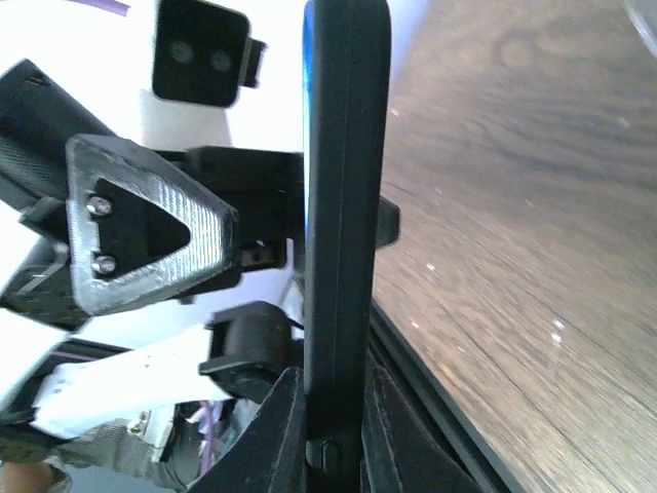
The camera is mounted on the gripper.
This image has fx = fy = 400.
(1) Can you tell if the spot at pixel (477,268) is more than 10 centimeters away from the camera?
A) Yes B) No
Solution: A)
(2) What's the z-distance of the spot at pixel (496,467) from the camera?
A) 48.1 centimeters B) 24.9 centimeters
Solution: B)
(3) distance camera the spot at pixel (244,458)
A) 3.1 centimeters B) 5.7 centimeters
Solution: B)
